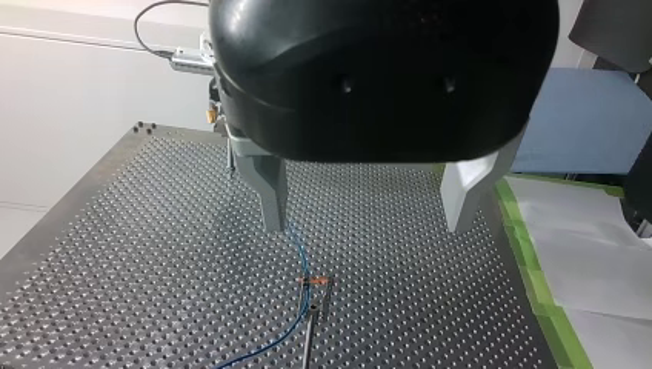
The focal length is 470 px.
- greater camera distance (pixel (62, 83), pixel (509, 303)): Pixel (62, 83)
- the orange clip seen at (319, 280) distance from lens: 0.704 metres
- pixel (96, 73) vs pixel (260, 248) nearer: Pixel (260, 248)
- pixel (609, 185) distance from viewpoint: 1.107 metres
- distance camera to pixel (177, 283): 0.673 metres
